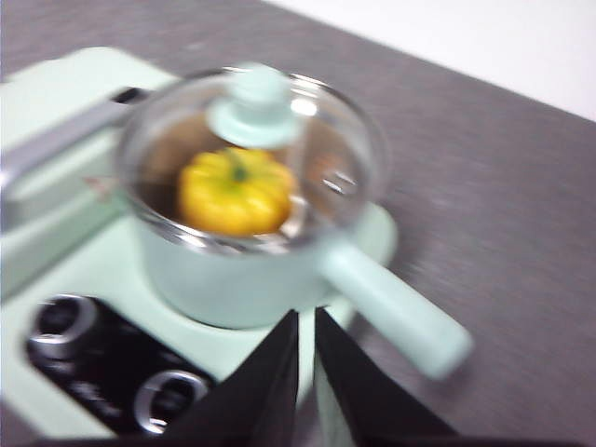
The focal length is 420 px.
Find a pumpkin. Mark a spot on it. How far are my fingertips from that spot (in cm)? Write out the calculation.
Where the fingertips would meet: pixel (308, 322), depth: about 12.3 cm
Pumpkin: pixel (235, 192), depth: about 27.8 cm
Forward = object depth - fingertip depth = 27.8 - 12.3 = 15.5 cm
Right of the fingertips: about -4.8 cm
Down from the fingertips: about -4.9 cm
Distance = sqrt(forward^2 + right^2 + down^2) = sqrt(15.5^2 + (-4.8)^2 + (-4.9)^2) = 16.9 cm
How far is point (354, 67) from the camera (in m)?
0.616
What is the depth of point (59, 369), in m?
0.238
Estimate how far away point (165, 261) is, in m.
0.234
